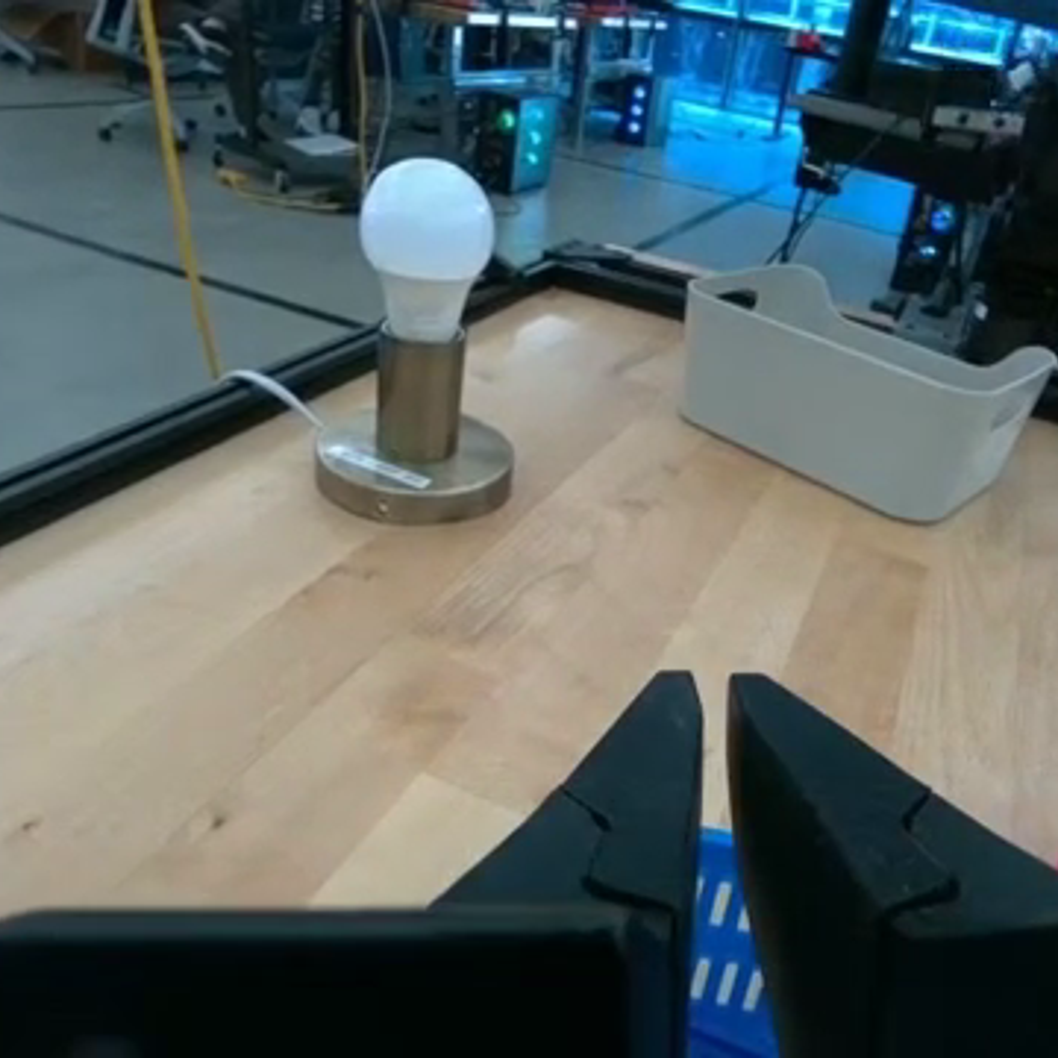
Which is the closer of the two, the white bin or the white bulb?
Options: the white bulb | the white bin

the white bulb

Does the white bulb have a width larger than 100 mm?
Options: No | Yes

No

Depth reading at the lamp?
Options: 460 mm | 276 mm

460 mm

